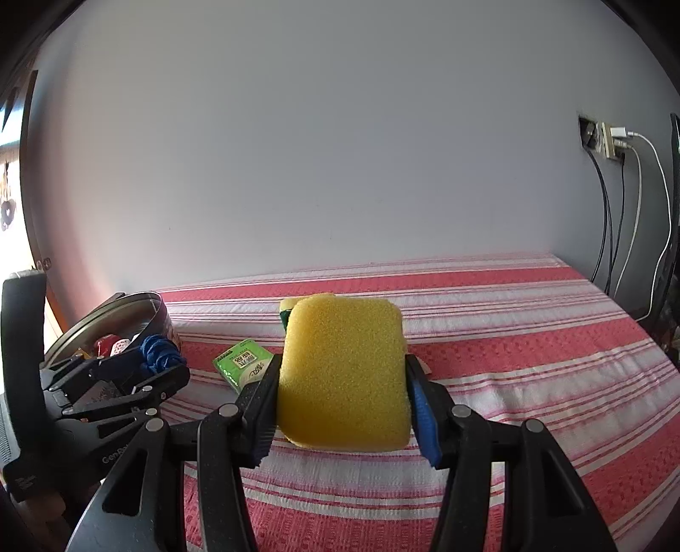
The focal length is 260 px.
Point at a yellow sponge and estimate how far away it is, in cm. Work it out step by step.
Position in the image: (342, 374)
Endpoints: (279, 371), (406, 374)
Size in the image = sqrt((406 - 279)**2 + (374 - 371)**2) = 127 px
Real size ~ 5.2 cm
Depth = focal length * real size / size in the image = 260 * 5.2 / 127 = 10.6 cm
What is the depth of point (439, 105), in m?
0.311
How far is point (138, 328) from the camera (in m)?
0.329
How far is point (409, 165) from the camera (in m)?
0.366
